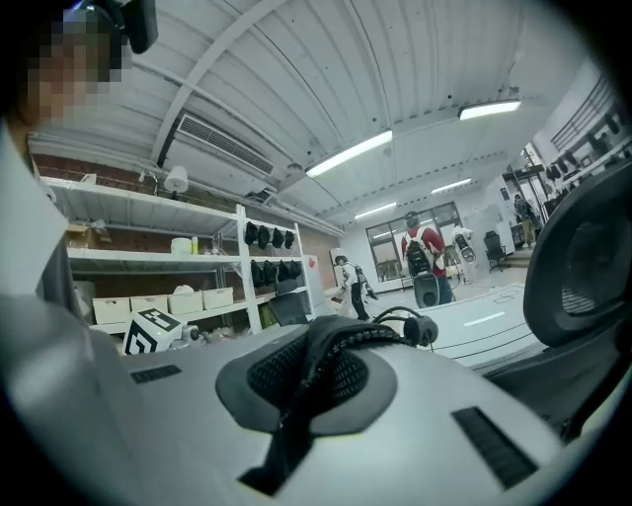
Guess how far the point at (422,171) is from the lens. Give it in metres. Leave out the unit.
2.93
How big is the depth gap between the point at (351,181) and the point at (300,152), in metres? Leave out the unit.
1.04
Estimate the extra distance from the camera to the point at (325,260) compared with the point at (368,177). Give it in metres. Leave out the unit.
1.66
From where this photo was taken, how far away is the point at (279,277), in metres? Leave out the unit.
1.72
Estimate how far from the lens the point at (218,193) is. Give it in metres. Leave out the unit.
1.83
